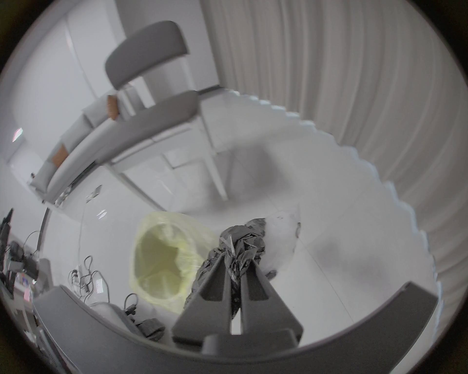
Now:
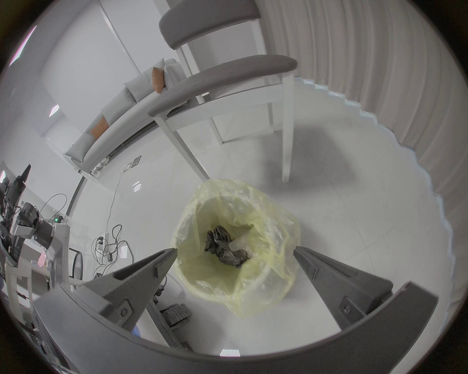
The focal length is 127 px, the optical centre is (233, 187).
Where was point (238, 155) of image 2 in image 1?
[186, 179]
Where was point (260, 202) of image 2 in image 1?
[184, 227]
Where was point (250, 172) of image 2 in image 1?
[196, 195]
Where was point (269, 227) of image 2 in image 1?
[190, 245]
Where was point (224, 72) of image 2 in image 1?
[145, 129]
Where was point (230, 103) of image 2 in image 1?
[156, 150]
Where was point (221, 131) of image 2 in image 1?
[170, 159]
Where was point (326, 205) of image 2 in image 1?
[262, 215]
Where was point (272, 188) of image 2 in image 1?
[214, 206]
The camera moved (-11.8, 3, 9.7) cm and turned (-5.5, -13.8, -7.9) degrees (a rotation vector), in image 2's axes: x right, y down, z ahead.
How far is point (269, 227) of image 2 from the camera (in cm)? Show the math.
In image 1: (190, 245)
Lens distortion: too large to triangulate
Depth by eye ~ 22.6 cm
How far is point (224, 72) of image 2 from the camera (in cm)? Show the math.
In image 1: (145, 129)
Lens distortion: too large to triangulate
Depth by eye ~ 20.4 cm
